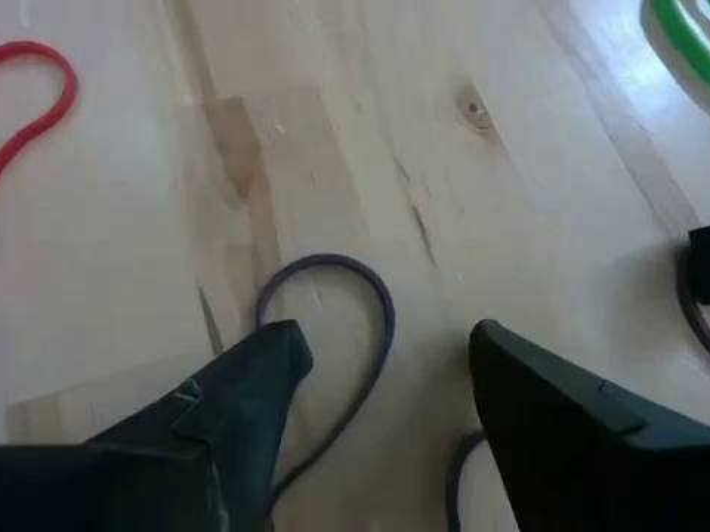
- what's the real distance the desk at pixel x=317, y=133 to the spot at x=582, y=238
Use cm. Reply in plain English.
- distance from the desk at pixel x=317, y=133 to the spot at x=582, y=238 is roughly 5.8 cm
- How far is the spot at x=76, y=191 from where the picture was taken? Use cm. Reply in plain English.
- The distance between the lens and the spot at x=76, y=191 is 8.7 cm.
- The spot at x=607, y=231 and the spot at x=633, y=186: distance? Use cm. Reply in plain English.
- The distance separating the spot at x=607, y=231 and the spot at x=633, y=186 is roughly 1.3 cm.
- Estimate the true distance between the spot at x=98, y=73 and the spot at x=76, y=191. Use cm. Reply in plain English.
- The distance of the spot at x=98, y=73 from the spot at x=76, y=191 is about 2.7 cm.
